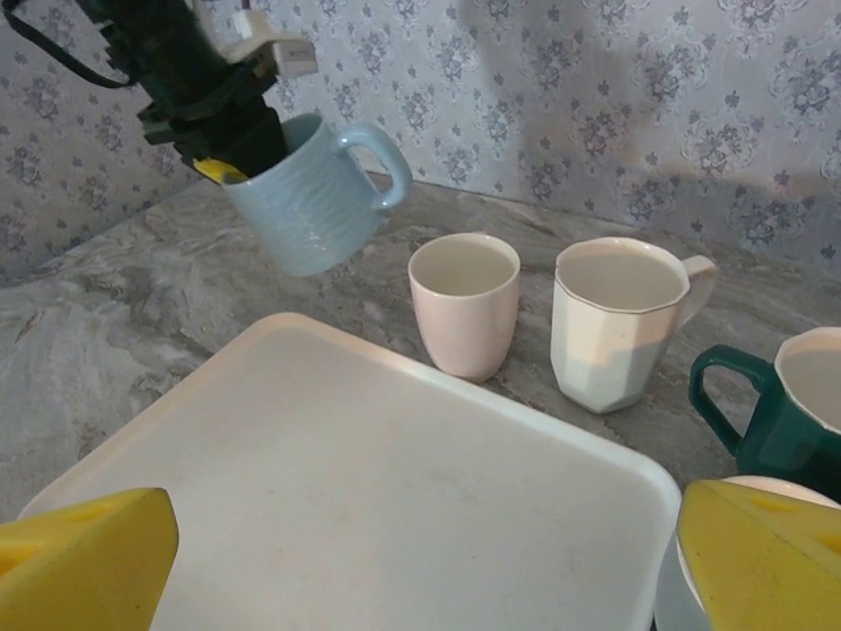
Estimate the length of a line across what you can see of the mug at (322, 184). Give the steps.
Real span ≈ 11.9 cm
Edge pixels: (264, 244), (379, 127)
Span in pixels = √((379 - 264)² + (244 - 127)²) = 164 px
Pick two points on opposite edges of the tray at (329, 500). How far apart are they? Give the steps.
Real span ≈ 42.0 cm
Edge pixels: (67, 471), (665, 471)
Span in pixels = 665 - 67 = 598 px
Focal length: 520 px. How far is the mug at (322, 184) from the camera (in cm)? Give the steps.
Distance = focal length · real span / span in pixels = 520 · 11.9 / 164 = 37.7 cm
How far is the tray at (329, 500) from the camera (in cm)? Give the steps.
Distance = focal length · real span / span in pixels = 520 · 42.0 / 598 = 36.5 cm
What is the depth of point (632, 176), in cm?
54.8
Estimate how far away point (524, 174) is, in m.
0.62
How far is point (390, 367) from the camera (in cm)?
43.8
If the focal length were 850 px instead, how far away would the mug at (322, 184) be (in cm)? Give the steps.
Distance = focal length · real span / span in pixels = 850 · 11.9 / 164 = 61.7 cm
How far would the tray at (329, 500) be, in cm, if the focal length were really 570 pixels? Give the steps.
Distance = focal length · real span / span in pixels = 570 · 42.0 / 598 = 40.0 cm
